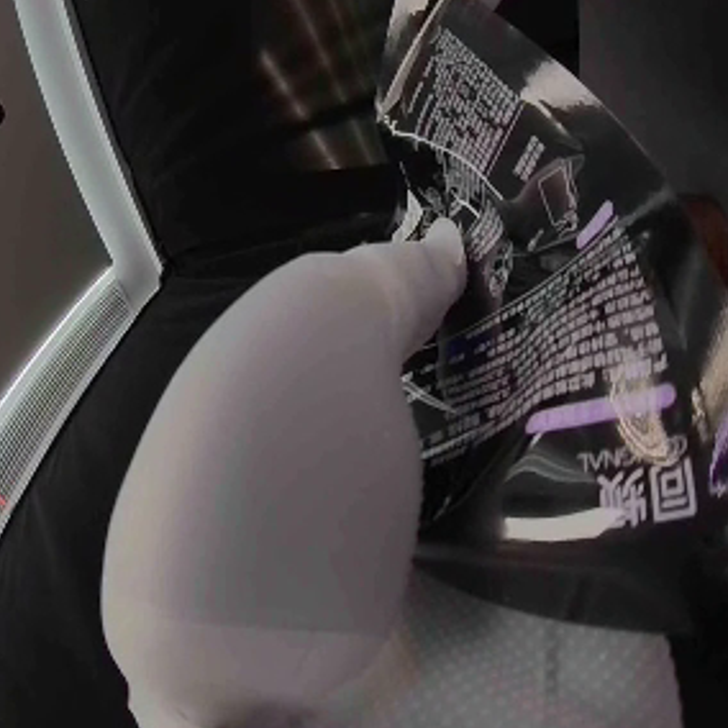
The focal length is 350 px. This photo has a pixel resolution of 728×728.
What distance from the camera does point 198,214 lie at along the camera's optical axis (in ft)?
4.382

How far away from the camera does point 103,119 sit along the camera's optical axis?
1.045 metres

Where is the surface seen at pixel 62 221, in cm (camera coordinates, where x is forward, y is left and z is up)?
(97.8, 114.4, 40.1)

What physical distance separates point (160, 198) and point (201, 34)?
0.623m

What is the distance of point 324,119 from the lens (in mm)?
1063

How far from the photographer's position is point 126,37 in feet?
2.863

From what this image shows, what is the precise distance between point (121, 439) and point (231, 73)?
103.7 centimetres

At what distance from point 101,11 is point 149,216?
75.1 cm

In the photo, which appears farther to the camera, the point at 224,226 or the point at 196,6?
the point at 224,226

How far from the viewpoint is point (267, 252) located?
1350 mm

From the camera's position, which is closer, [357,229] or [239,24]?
[239,24]

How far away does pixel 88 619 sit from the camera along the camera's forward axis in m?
0.576

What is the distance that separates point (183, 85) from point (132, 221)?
562 millimetres

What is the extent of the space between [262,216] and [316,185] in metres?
0.261

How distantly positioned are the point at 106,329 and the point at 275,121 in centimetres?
97.5

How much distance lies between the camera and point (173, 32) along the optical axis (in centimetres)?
87.6

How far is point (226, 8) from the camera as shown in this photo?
2.755ft

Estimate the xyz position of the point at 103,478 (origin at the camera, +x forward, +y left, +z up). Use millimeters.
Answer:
(835, 752, -283)

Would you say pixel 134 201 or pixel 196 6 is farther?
pixel 134 201

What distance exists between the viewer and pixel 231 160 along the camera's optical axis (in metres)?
1.178

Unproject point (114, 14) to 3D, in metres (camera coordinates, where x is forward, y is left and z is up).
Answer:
(0.814, 0.930, 1.002)
